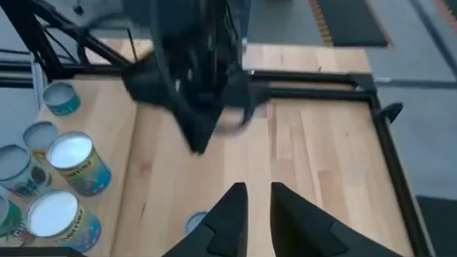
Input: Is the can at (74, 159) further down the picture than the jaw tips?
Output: No.
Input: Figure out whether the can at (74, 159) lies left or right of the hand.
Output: Left, that's it.
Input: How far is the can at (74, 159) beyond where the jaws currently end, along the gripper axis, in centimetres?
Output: 30.9 cm forward.
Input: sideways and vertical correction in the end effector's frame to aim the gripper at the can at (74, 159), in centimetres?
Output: It's 23.9 cm left and 11.4 cm down.
